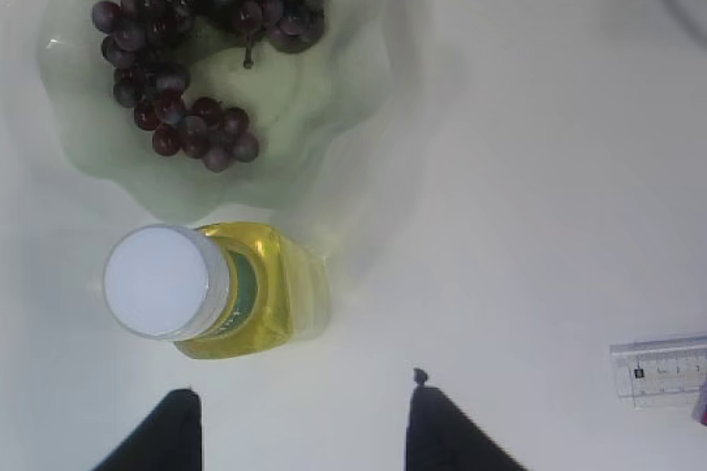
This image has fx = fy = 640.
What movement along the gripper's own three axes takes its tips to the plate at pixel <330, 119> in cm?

right 2 centimeters, then up 2 centimeters, then forward 30 centimeters

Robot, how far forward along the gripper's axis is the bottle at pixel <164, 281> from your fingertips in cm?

about 10 centimeters

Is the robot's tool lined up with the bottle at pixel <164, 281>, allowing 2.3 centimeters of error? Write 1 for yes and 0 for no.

0

